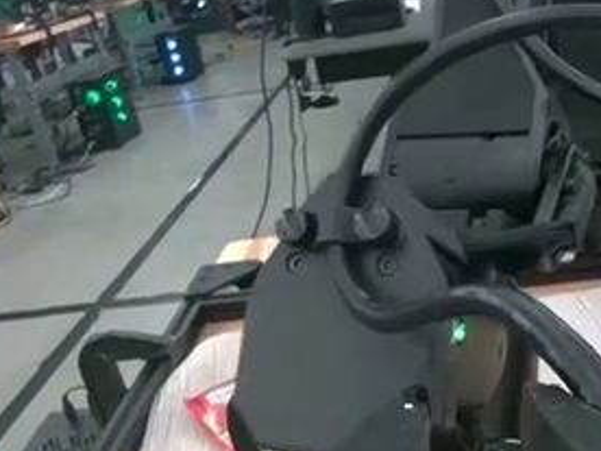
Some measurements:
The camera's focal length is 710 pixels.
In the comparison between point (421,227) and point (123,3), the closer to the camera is point (421,227).
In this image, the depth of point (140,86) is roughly 18.8 ft.
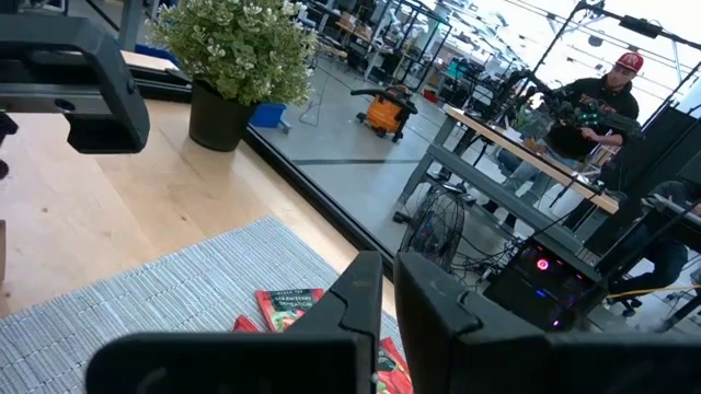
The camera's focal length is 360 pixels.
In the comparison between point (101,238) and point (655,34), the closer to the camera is point (101,238).
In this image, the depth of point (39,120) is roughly 1.2 ft.
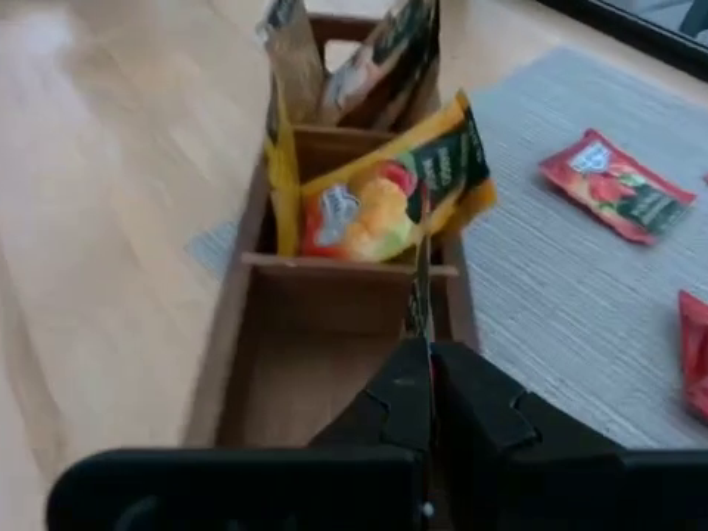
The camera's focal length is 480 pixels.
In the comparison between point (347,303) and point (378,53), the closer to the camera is point (347,303).
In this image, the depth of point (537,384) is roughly 0.6 ft.
